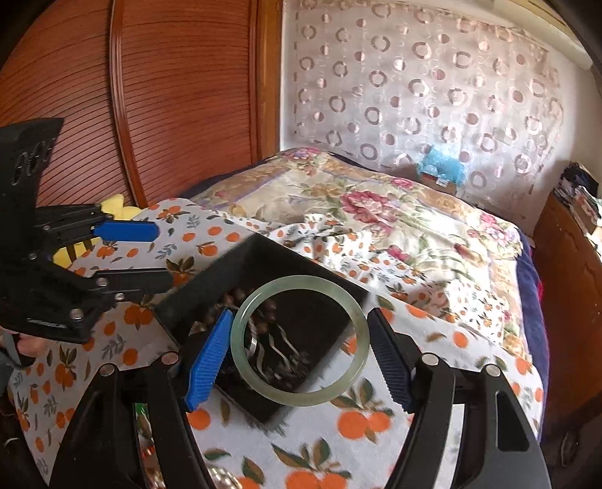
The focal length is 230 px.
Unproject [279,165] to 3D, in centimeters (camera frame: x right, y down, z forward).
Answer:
(-11.0, -40.4, 114.8)

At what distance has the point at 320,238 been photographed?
0.643 m

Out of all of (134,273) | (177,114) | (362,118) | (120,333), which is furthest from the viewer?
(362,118)

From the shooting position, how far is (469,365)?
17.0 cm

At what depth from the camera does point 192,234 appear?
12.59 inches

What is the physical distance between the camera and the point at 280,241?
659mm

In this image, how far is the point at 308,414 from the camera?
0.150m

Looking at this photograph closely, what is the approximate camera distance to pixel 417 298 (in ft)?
1.804

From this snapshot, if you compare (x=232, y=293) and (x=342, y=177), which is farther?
(x=342, y=177)

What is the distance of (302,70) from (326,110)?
0.439m

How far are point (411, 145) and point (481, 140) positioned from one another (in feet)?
1.923

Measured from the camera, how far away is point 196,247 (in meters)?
0.298

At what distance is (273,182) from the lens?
1.006 metres

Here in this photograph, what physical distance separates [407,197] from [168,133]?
1090mm

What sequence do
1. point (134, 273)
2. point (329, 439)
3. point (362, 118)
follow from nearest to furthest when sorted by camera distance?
point (134, 273) → point (329, 439) → point (362, 118)

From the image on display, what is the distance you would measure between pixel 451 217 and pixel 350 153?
1.217 metres

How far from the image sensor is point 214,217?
352mm

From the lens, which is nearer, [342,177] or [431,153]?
[342,177]

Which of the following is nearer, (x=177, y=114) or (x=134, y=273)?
(x=134, y=273)

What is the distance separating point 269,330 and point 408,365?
0.482 ft

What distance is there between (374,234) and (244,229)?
1.875ft

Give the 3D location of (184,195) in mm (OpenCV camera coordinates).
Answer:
(-476, -204, 869)

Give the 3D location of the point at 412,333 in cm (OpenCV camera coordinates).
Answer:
(11.2, 8.9, 20.5)
